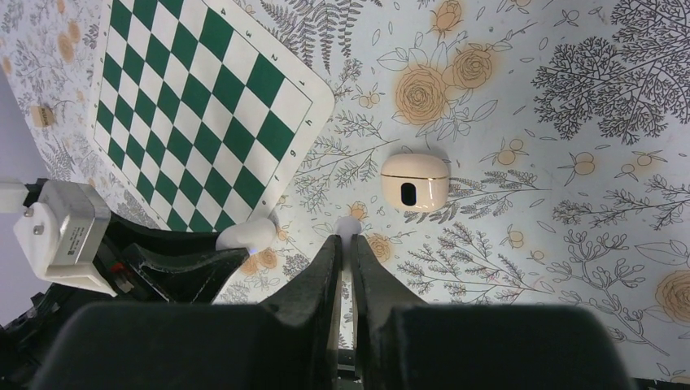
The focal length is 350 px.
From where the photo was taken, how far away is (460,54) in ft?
0.80

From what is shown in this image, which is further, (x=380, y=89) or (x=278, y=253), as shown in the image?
(x=278, y=253)

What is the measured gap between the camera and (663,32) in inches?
7.51

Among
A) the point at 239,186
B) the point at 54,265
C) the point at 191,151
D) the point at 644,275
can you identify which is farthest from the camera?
the point at 191,151

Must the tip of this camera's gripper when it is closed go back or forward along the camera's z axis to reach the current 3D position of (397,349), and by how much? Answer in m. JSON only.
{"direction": "back", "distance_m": 0.117}

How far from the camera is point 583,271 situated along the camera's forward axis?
0.24 metres

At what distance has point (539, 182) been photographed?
243 mm

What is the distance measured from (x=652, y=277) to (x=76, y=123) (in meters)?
0.72

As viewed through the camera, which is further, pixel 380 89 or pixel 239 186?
pixel 239 186

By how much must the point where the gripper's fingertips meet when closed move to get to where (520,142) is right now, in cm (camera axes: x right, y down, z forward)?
(12.0, -5.7, 9.2)

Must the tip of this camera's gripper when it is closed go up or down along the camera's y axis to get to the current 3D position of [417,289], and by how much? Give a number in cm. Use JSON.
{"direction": "down", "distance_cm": 6.4}

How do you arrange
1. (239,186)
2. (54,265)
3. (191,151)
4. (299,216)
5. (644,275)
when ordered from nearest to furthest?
(54,265), (644,275), (299,216), (239,186), (191,151)

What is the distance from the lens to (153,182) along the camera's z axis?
1.586 ft

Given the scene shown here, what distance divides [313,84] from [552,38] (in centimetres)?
18.3

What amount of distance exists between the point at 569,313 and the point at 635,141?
238 mm

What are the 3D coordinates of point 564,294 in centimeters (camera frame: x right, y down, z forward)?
(15.8, 7.0, 25.6)

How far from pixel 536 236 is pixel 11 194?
34.1 cm

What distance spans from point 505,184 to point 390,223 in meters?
0.10

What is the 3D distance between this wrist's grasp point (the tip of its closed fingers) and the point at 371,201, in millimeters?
169

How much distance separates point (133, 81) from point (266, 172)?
23.4 cm

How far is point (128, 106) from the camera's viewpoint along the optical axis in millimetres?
461

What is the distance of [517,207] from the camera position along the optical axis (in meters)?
0.26

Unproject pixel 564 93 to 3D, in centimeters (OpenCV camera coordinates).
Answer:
(13.7, -6.7, 22.1)

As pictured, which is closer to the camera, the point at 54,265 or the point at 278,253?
the point at 54,265

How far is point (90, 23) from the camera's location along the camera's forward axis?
45.3 centimetres

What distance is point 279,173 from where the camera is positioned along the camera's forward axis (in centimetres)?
36.1

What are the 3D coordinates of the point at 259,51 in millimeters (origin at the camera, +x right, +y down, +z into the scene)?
(-83, -138, 328)
